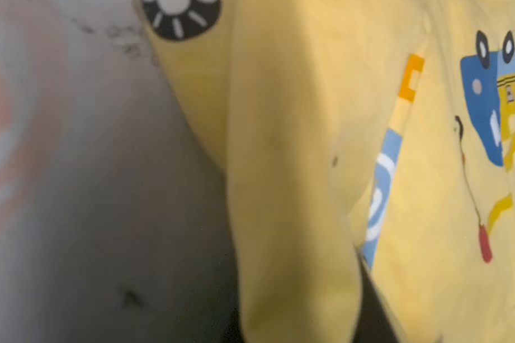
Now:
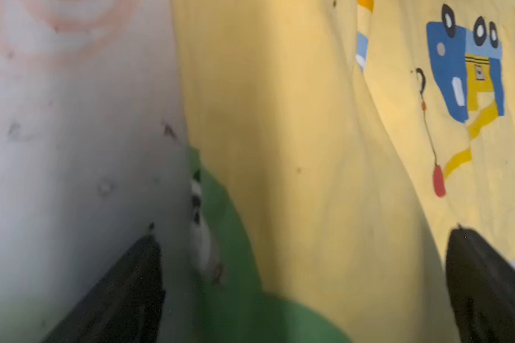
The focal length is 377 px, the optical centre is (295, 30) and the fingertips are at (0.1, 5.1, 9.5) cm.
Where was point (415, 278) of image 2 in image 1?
out of view
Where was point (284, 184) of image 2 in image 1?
out of view
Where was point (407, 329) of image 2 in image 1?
out of view
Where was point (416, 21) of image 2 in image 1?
[451, 62]
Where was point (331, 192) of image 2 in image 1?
out of view
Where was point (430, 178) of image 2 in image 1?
[477, 245]
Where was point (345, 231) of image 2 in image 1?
out of view
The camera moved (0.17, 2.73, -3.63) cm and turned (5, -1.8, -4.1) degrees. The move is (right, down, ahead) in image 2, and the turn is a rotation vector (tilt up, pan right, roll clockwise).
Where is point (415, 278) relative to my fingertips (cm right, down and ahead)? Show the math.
Same point in image 1: out of view, so can't triangulate
Estimated depth ≈ 9.0 cm
Right of the camera ≈ 2.8 cm
Down from the camera ≈ 5.5 cm
From the fingertips = (right, down, depth) - fingertips = (2.8, 5.5, 9.0) - (0.1, 5.1, 9.5) = (2.7, 0.4, -0.5) cm
Between the fingers? maybe
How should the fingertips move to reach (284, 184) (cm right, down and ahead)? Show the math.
Same point in image 1: out of view, so can't triangulate
Estimated depth ≈ 7.7 cm
Right of the camera ≈ -0.2 cm
Down from the camera ≈ 2.9 cm
From the fingertips = (right, down, depth) - fingertips = (-0.2, 2.9, 7.7) - (0.1, 5.1, 9.5) = (-0.3, -2.2, -1.8) cm
Between the fingers? no
